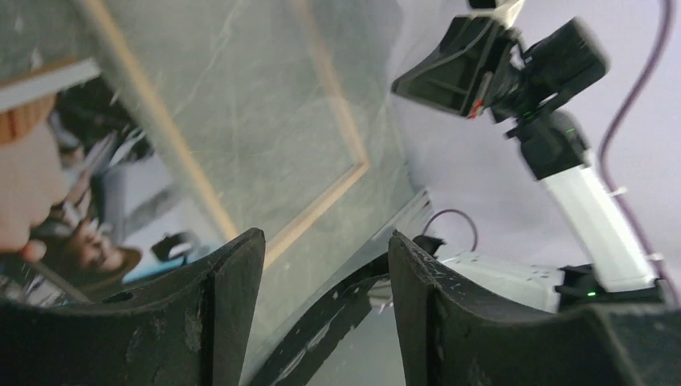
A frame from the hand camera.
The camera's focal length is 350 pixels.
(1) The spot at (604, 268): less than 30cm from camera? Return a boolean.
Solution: false
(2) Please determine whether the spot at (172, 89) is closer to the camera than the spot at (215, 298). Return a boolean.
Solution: false
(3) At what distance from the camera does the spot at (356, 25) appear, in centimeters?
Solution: That's 74.2cm.
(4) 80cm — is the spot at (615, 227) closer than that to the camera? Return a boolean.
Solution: true
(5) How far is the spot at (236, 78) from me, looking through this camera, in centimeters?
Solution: Roughly 50.5cm.
